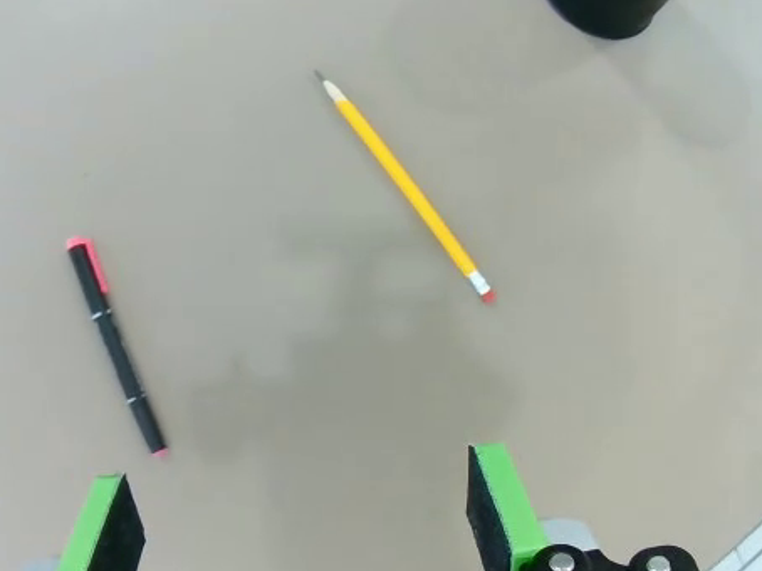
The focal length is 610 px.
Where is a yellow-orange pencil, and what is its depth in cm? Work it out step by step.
Position in the image: (401, 187)
Opposite edges: (324, 77), (492, 299)
Size in the image = √((492 − 324)² + (299 − 77)²) = 278 px
Real size ≈ 15.5 cm
Distance from the camera = focal length × real size ÷ size in the image = 610 × 15.5 ÷ 278 = 34.0 cm
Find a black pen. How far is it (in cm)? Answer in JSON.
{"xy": [118, 345], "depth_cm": 33.8}
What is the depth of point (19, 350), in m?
0.356
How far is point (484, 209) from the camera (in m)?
0.321
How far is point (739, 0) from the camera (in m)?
0.295
